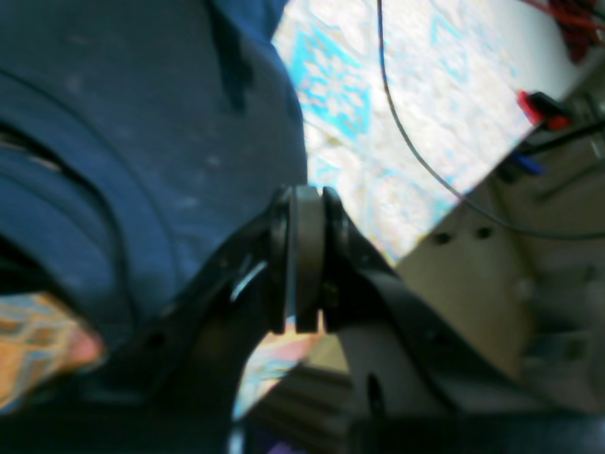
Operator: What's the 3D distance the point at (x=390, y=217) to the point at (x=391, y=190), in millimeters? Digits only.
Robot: 26
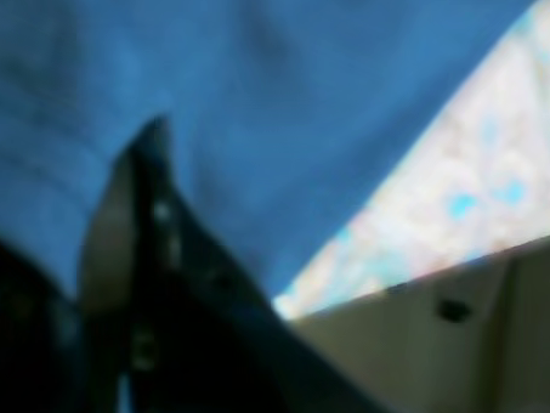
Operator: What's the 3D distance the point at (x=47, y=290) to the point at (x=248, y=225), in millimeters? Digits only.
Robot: 66
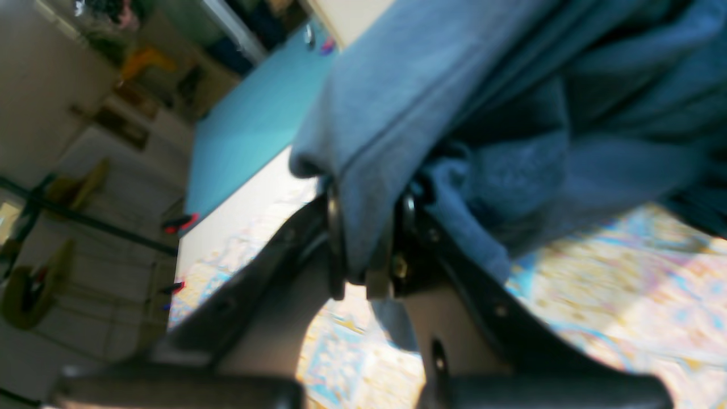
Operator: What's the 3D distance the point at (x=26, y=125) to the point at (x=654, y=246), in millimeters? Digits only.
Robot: 2822
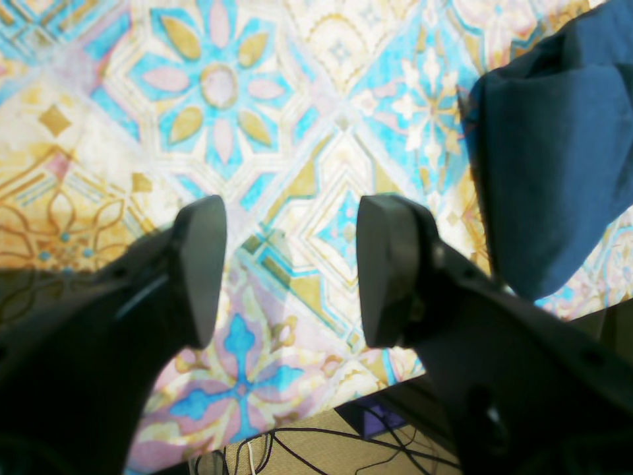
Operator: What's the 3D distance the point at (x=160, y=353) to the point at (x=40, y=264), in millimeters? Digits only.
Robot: 70
